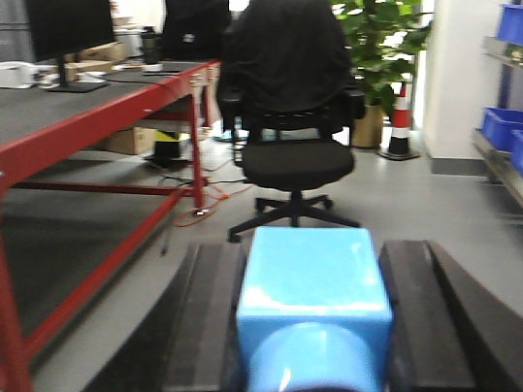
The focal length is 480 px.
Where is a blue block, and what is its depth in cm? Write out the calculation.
Position in the image: (315, 314)
Edges: (238, 310), (390, 310)
Span in pixels = 390 − 238 = 152 px
Physical span ≈ 2.7 cm
Distance from the camera = focal length × physical span ÷ span in pixels = 480 × 2.7 ÷ 152 = 8.5 cm
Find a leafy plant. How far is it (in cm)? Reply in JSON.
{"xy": [378, 16], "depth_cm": 305.0}
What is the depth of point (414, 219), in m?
2.400
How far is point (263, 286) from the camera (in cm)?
9.0
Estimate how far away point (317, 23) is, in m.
2.208
